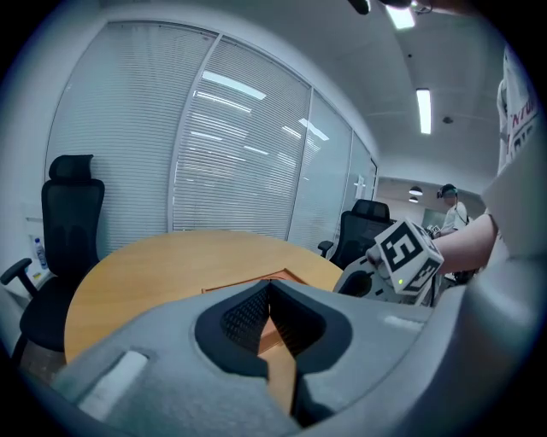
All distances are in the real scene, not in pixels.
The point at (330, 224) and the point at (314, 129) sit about 1.40m from each other.
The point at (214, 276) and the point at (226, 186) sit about 0.73m from each other.
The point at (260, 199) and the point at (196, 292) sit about 0.93m from each other.
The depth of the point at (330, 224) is 1.96m.
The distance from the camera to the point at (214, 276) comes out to 0.40m.
